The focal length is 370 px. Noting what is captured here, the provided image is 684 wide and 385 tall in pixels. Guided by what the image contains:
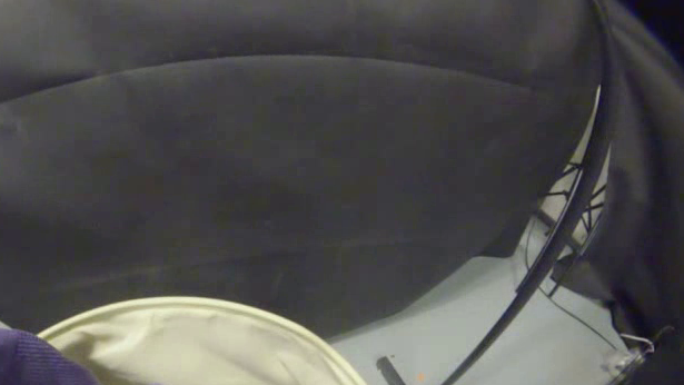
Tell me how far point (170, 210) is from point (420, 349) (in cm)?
67.2

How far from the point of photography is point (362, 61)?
17.97 inches

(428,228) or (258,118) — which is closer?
(258,118)

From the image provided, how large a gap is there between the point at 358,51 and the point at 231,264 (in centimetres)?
40.4

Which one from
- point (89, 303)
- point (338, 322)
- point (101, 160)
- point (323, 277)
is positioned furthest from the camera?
point (338, 322)

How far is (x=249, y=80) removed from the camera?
16.29 inches

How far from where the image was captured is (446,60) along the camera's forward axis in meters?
0.50

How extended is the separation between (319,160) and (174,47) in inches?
10.04

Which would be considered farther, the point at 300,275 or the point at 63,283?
the point at 300,275

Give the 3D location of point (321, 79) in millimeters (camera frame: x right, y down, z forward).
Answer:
(-15, -167, 449)

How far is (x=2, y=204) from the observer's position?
1.037ft

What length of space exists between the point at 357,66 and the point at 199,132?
9.08 inches

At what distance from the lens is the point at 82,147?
354 millimetres

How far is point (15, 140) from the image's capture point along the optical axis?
0.30 metres

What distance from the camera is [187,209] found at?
1.478 ft

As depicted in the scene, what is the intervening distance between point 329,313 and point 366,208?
265 mm

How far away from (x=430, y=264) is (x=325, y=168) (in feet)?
1.16

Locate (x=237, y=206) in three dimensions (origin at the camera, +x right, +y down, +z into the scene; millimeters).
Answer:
(-145, 21, 481)

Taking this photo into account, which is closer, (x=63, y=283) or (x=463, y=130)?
(x=63, y=283)

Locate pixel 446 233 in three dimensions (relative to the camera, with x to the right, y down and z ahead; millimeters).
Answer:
(209, 77, 683)

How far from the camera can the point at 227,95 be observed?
410mm

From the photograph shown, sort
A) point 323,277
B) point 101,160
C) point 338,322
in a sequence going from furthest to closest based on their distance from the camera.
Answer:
point 338,322 → point 323,277 → point 101,160

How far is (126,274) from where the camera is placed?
0.45 m
